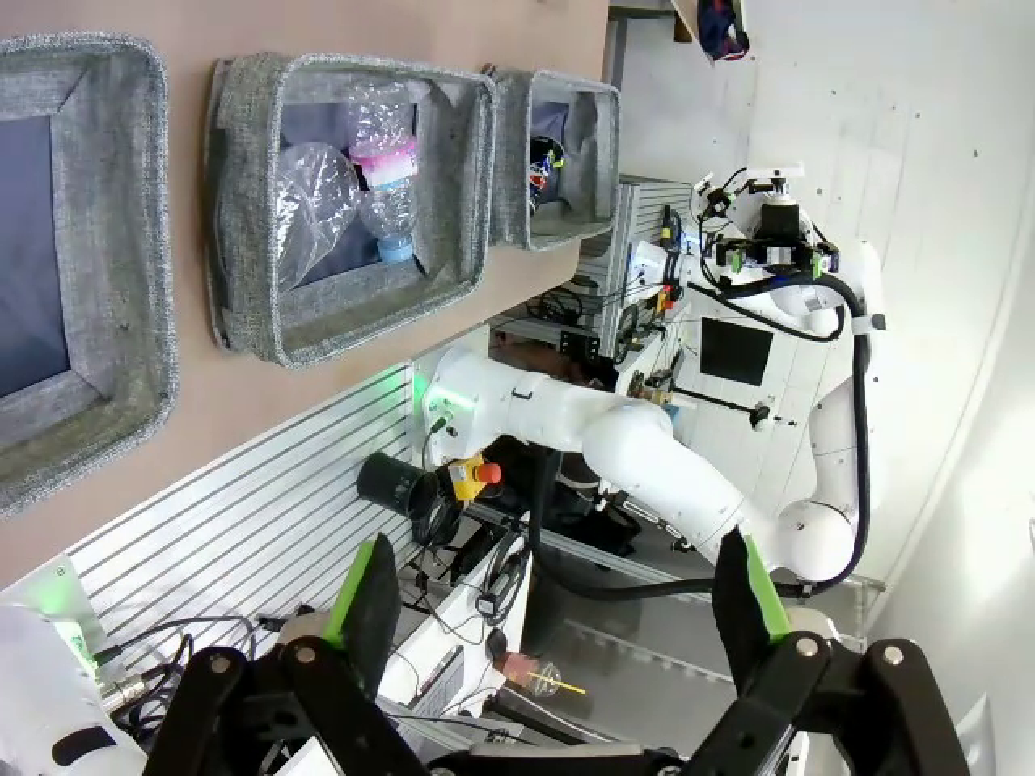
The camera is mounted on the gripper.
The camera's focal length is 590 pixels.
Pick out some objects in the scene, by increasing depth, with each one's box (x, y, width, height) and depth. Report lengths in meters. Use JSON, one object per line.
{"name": "gray fabric basket", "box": [0, 32, 178, 484], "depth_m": 0.298}
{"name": "clear plastic bottle", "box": [349, 81, 68, 181], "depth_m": 0.453}
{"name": "gray fabric basket", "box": [205, 53, 291, 316], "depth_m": 0.483}
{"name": "gray fabric basket", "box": [488, 66, 131, 185], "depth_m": 0.864}
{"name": "red emergency stop button", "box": [474, 464, 29, 21], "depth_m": 1.108}

